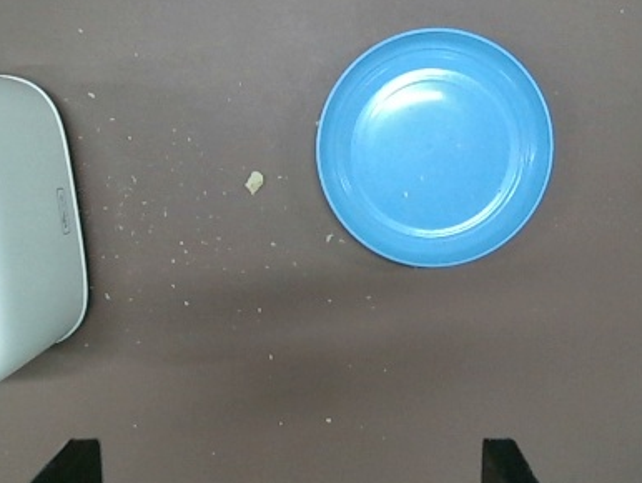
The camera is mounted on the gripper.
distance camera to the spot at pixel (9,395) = 0.594 meters
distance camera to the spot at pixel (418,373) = 0.590 meters
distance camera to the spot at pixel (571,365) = 0.588 meters
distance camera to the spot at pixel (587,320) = 0.582 meters
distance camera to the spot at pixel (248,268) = 0.575 meters
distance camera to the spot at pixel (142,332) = 0.584 meters
